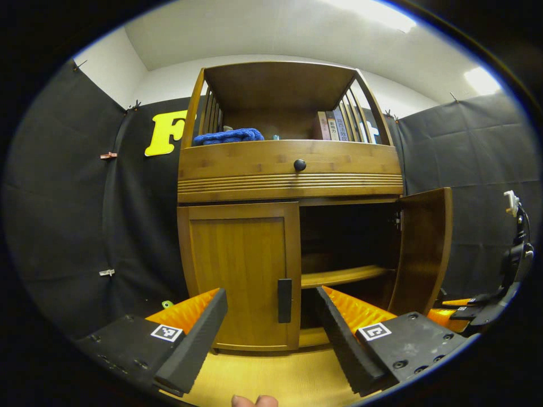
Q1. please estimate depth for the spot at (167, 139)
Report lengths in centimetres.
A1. 80.3 centimetres.

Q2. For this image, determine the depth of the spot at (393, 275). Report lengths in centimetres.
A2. 37.4 centimetres.

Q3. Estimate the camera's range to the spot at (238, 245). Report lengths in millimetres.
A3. 391 millimetres.

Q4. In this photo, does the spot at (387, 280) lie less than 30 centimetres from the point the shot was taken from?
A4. No.

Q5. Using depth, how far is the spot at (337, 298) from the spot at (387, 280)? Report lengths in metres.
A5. 0.429 metres.

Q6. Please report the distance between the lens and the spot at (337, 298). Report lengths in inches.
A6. 4.6 inches.

